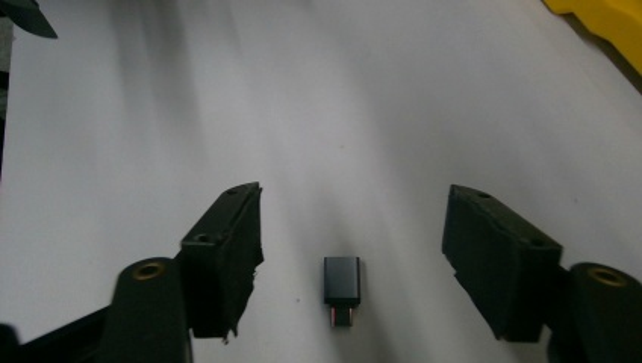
A gripper closing on the small black adapter at (341, 283) needs an opening of about 0.014 m.
Measured end to end, the small black adapter at (341, 283) is approximately 0.026 m.
